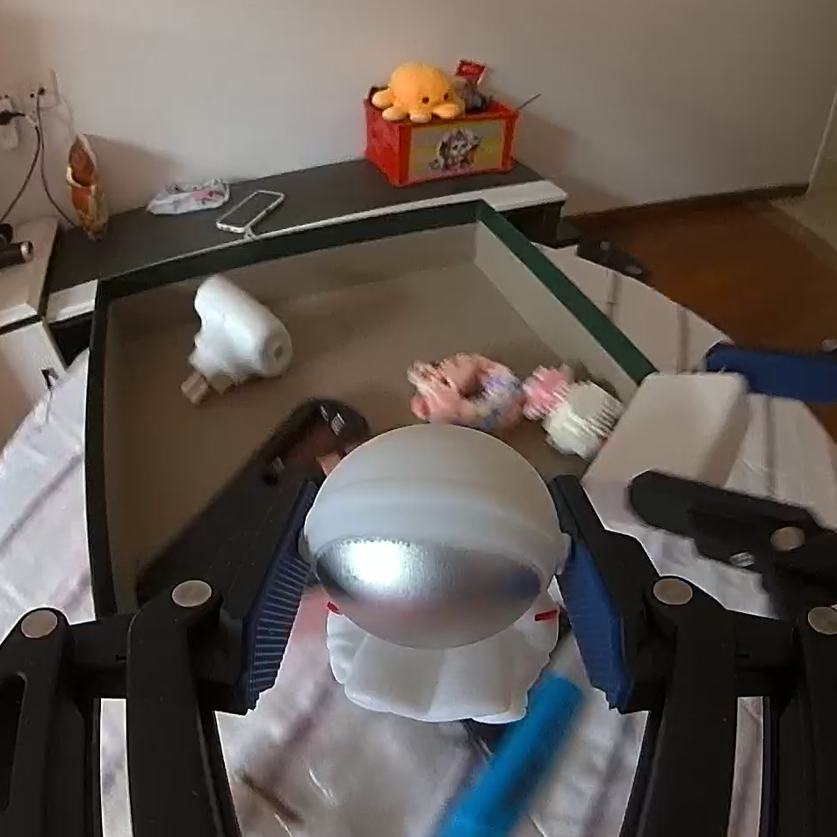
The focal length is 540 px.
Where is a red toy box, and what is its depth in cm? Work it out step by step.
Location: (471, 145)
Edges: (366, 142), (512, 144)
Size in pixels = sqrt((512 - 366)**2 + (144 - 142)**2) = 146 px
Real size ~ 36.3 cm
Depth = focal length * real size / size in pixels = 540 * 36.3 / 146 = 134.3 cm
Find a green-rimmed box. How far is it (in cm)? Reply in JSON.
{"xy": [378, 296], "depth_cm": 38.9}
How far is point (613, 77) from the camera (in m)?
1.532
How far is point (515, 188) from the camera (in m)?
1.252
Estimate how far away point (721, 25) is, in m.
1.556
